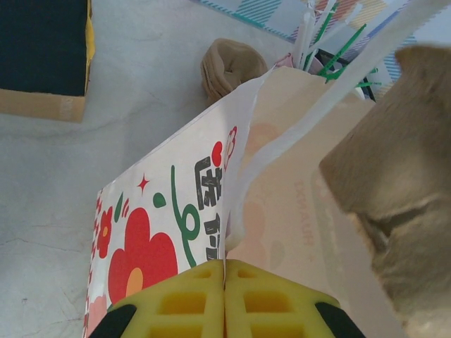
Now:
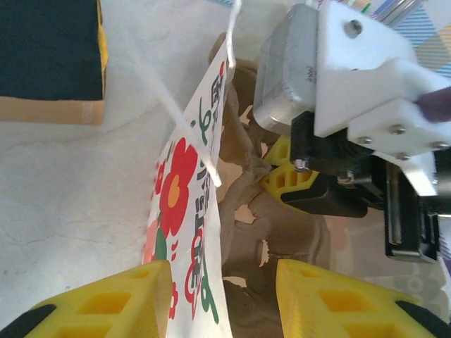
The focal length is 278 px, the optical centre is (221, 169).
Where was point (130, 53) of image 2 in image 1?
[119, 51]
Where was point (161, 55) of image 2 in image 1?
[152, 56]
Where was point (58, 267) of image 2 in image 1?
[15, 276]
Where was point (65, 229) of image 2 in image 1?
[29, 234]
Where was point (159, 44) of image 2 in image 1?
[151, 45]
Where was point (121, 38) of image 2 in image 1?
[111, 34]
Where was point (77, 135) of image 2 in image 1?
[53, 132]
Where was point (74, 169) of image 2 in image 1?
[46, 168]
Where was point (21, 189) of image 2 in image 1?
out of view
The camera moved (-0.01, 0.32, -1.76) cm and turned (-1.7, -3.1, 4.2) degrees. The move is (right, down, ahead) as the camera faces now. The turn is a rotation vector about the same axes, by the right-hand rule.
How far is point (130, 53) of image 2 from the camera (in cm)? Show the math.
In image 1: (119, 51)
Lens distortion: small
With the camera's turn undone = (119, 51) rotated by (1.7, 3.1, -4.2) degrees = (126, 51)
Disparity in x = 126 - 130 = -4 px, too small to triangulate
Depth by eye: about 44.8 cm
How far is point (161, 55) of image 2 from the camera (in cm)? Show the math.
In image 1: (152, 56)
Lens distortion: small
With the camera's turn undone = (152, 56) rotated by (1.7, 3.1, -4.2) degrees = (159, 53)
Disparity in x = 159 - 161 = -2 px, too small to triangulate
Depth by eye: about 47.6 cm
